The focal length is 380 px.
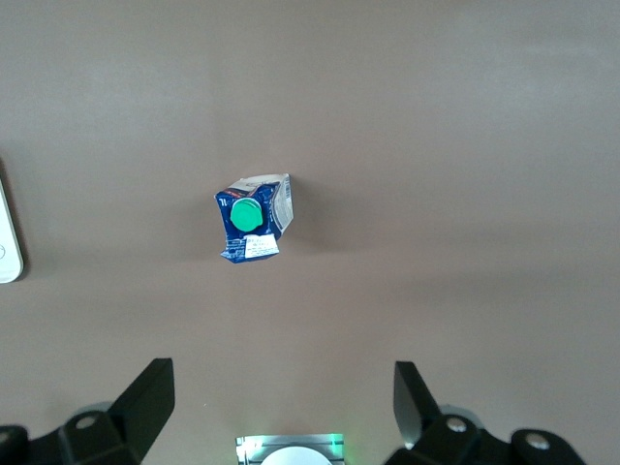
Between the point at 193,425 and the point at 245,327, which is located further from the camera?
the point at 193,425

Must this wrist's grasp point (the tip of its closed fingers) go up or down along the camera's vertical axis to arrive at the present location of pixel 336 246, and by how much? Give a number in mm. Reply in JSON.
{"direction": "up", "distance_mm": 40}

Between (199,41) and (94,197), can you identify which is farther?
(94,197)

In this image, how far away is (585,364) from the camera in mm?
652

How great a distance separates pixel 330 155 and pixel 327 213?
0.089 meters

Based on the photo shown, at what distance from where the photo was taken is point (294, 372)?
0.656m

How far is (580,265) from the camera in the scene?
0.609 meters

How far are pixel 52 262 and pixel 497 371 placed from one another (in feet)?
2.551

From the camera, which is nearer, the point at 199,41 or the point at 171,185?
the point at 199,41

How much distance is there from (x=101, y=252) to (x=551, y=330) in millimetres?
765

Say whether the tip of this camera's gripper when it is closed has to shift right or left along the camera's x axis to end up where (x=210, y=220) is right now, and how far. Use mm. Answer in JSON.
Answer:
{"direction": "left", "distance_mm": 150}

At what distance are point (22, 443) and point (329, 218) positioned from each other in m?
0.506

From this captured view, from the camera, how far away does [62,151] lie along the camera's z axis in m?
0.566

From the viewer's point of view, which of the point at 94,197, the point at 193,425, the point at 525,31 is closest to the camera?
the point at 525,31

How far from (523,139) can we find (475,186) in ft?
0.322

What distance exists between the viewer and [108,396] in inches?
26.29

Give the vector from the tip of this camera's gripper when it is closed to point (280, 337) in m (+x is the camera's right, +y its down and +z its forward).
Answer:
(-0.044, 0.117, 0.476)

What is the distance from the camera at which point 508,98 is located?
548 millimetres

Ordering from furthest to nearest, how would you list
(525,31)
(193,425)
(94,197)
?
(193,425) > (94,197) > (525,31)

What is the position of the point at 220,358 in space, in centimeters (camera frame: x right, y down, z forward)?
(-16.0, 21.7, 64.9)

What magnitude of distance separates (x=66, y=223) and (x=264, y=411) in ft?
1.520

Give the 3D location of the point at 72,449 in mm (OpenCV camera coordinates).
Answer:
(-62, 56, 96)

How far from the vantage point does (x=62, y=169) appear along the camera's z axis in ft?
1.875

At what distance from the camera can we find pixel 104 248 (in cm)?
60.2

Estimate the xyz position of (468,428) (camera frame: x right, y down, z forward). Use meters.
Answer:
(0.043, 0.053, 0.102)

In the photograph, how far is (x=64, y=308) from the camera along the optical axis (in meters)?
0.626

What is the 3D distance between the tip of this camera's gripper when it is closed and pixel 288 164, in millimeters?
440
